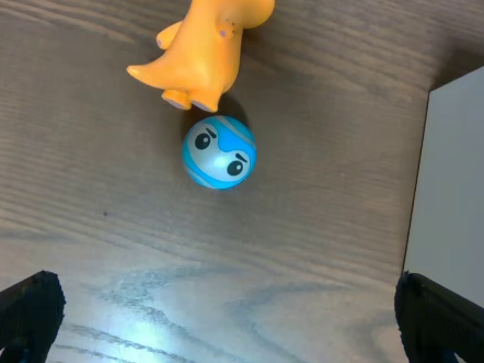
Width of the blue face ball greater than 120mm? no
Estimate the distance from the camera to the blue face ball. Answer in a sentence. The blue face ball appears at a camera distance of 258mm.
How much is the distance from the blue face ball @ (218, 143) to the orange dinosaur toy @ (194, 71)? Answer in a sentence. The segment joining the blue face ball @ (218, 143) and the orange dinosaur toy @ (194, 71) has a length of 57mm.
